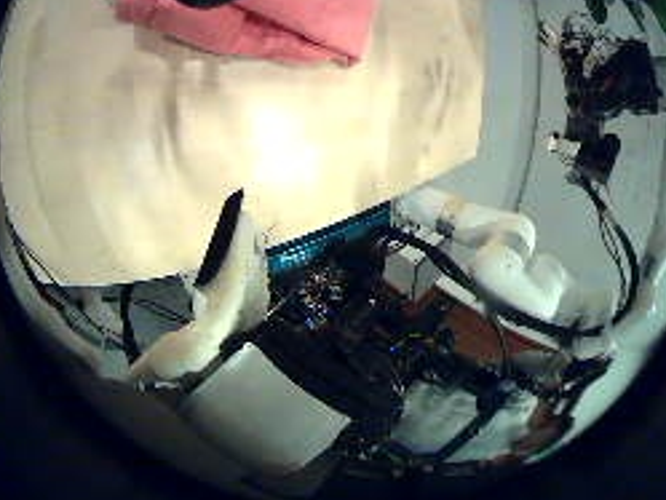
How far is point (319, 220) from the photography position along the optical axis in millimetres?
339

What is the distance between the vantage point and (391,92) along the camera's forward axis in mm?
255

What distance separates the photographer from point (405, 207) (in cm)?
47.4

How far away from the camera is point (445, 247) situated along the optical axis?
1.337 metres

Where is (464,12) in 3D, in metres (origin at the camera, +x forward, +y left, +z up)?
(0.191, -0.354, 0.549)

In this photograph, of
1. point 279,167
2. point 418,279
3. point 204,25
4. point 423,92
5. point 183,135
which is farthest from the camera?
point 418,279

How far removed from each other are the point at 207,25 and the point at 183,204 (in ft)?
0.653

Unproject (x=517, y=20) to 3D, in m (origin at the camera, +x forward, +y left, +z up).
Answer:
(0.246, -0.876, 0.867)

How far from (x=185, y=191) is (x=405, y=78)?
38.8 cm

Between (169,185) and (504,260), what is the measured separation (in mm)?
457

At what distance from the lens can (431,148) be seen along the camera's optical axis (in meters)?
0.396

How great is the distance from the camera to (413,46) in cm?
21.2

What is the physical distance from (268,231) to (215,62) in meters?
0.232

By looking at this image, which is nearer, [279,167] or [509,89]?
[279,167]

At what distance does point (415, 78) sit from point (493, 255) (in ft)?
1.135

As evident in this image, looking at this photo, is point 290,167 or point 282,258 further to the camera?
point 282,258

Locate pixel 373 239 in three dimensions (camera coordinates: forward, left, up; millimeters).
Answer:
(538, -102, 24)

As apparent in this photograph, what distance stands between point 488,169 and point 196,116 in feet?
4.293

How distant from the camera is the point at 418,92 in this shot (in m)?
0.281

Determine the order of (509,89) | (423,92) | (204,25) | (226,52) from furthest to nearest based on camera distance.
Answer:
(509,89) > (423,92) > (226,52) > (204,25)

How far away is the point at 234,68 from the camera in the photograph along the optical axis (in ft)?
0.470

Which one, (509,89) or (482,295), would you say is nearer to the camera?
(482,295)

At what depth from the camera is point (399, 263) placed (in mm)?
1328
